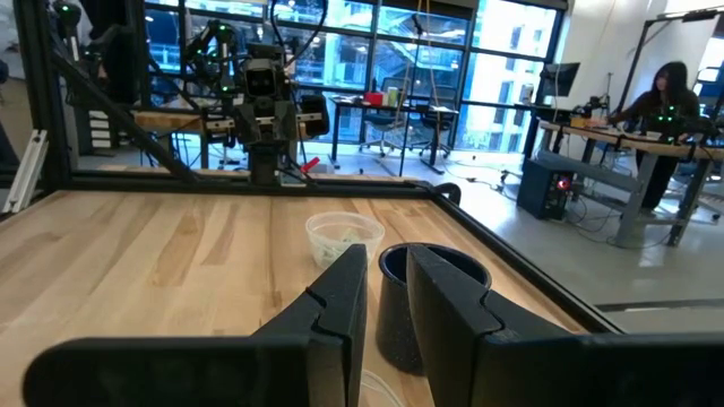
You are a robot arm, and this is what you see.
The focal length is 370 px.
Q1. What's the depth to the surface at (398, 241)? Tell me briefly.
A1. Roughly 597 mm.

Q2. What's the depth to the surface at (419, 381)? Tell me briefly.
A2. Roughly 319 mm.

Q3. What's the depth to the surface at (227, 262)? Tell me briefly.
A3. Roughly 476 mm.

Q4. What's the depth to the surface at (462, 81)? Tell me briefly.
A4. Roughly 4523 mm.

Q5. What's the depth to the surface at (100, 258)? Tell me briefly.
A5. Roughly 452 mm.

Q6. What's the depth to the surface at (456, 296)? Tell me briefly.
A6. Roughly 72 mm.

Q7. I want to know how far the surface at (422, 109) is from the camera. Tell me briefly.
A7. I'd estimate 4323 mm.

